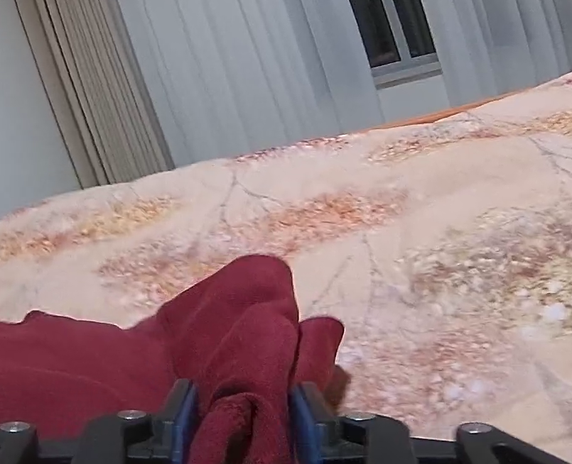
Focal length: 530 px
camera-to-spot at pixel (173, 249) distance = 53 cm
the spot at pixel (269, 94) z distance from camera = 266 cm
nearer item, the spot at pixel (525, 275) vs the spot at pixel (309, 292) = the spot at pixel (525, 275)
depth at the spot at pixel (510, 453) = 8 cm
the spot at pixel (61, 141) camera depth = 269 cm
